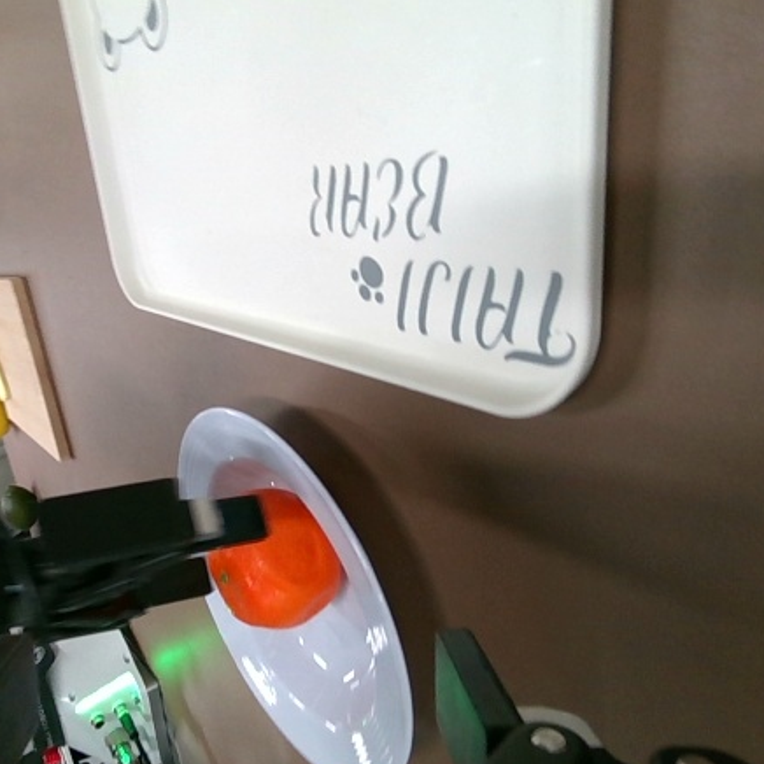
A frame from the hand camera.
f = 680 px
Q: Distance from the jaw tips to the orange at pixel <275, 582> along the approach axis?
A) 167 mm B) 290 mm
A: A
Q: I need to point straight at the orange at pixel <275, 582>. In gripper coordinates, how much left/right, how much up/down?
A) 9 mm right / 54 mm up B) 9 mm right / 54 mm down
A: B
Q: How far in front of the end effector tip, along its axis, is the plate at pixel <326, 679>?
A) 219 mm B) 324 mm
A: A
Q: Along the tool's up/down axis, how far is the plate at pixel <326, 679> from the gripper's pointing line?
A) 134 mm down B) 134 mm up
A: A
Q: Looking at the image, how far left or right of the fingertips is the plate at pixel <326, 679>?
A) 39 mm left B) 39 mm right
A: B
